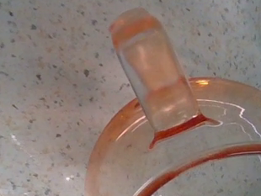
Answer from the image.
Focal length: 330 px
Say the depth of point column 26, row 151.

18.1 cm

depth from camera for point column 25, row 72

17.5 cm

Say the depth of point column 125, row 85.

20.5 cm

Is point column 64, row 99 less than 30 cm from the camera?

yep

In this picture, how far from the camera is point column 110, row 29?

19.4 cm

